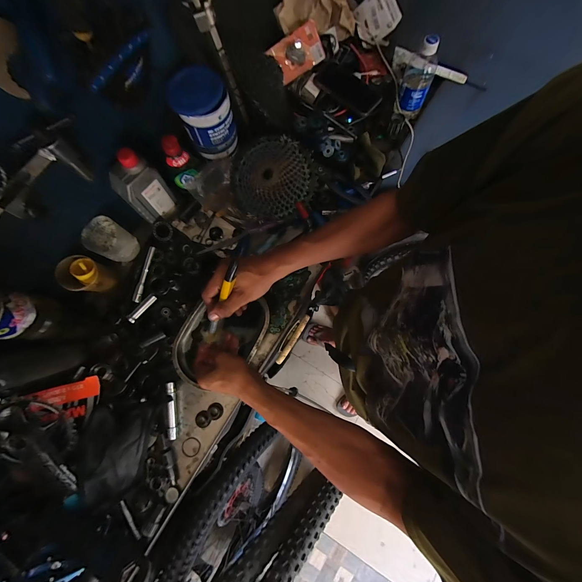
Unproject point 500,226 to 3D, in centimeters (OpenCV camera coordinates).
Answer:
(15.8, -4.8, 20.3)

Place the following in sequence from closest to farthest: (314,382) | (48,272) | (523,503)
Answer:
(523,503)
(48,272)
(314,382)

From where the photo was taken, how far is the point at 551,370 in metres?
0.163

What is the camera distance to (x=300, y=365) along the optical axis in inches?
54.23

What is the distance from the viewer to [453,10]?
57.1cm

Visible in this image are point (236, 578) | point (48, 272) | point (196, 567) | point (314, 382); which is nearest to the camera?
point (48, 272)

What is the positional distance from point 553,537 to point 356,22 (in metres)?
0.897

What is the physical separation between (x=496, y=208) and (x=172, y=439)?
60.8 cm

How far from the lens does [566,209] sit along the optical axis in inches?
6.62

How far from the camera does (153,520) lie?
48.2 cm

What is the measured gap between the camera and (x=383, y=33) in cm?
63.4

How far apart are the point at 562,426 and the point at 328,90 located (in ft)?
2.327

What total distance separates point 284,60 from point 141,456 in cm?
89.1

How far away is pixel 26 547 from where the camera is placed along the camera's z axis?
432 mm

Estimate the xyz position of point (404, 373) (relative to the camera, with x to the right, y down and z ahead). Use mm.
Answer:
(139, 101, 329)

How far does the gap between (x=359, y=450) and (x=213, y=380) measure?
238 millimetres

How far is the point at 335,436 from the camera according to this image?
1.222ft

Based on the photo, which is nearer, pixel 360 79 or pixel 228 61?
pixel 228 61

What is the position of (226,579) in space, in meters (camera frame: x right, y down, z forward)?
(-0.149, 0.667, 0.619)

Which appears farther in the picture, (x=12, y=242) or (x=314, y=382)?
(x=314, y=382)

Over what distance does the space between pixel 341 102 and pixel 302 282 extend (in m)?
0.419

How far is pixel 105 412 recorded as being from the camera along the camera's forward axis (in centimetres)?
52.3
